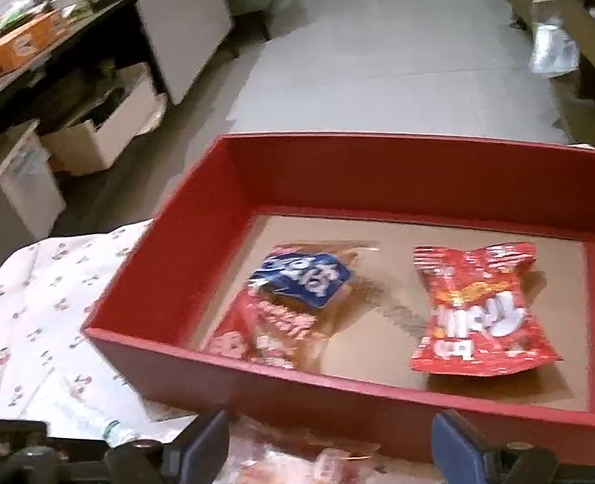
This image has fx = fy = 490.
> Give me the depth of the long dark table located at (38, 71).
around 63.1 centimeters
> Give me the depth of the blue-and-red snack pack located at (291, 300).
around 28.8 centimeters
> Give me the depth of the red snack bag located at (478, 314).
around 25.4 centimeters
